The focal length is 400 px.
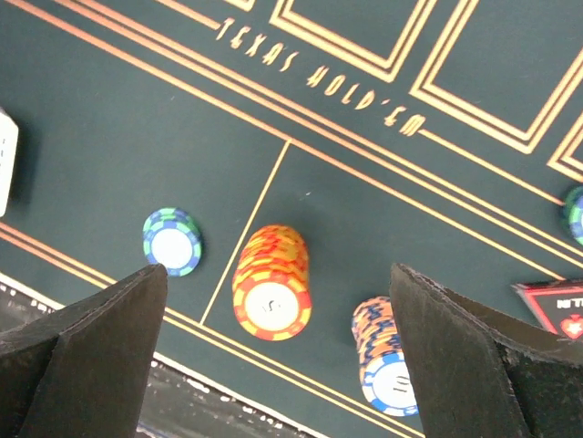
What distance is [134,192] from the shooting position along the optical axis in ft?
0.87

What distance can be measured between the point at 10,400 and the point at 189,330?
9.44 inches

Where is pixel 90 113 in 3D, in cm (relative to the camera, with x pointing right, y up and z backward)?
(-13.2, 6.9, -25.5)

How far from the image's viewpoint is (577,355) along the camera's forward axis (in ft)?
0.23

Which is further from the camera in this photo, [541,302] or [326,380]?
[326,380]

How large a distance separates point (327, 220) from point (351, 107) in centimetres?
7.1

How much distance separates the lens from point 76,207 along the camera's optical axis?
274 mm

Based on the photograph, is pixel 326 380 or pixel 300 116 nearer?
pixel 300 116

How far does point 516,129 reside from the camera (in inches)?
9.11

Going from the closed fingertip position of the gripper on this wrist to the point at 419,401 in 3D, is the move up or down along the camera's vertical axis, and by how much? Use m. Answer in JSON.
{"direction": "down", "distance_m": 0.027}

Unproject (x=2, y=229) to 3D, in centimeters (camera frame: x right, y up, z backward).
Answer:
(-21.5, -0.8, -28.5)

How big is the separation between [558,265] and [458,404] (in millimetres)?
203

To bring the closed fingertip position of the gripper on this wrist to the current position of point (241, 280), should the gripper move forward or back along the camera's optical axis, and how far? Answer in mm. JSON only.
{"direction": "forward", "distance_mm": 59}

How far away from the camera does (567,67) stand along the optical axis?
0.22 m

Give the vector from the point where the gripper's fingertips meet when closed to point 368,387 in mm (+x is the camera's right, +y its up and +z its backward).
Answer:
(47, -62, -64)

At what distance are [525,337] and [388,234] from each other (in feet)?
0.57

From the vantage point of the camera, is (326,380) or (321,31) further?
(326,380)

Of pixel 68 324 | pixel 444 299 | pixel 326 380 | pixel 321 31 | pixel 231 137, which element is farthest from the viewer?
pixel 326 380

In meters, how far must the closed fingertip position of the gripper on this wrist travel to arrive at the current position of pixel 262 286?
0.06

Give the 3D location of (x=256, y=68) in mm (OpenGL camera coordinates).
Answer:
(-21, 89, -237)

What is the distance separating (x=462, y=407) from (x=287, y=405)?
0.24 metres

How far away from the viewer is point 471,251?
0.25m

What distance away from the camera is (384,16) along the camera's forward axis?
223 mm

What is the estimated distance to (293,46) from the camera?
23.1 cm

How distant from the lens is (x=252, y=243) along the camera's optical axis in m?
0.23

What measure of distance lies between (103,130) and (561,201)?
0.29m

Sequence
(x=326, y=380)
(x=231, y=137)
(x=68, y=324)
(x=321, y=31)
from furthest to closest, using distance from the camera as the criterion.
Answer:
(x=326, y=380), (x=231, y=137), (x=321, y=31), (x=68, y=324)
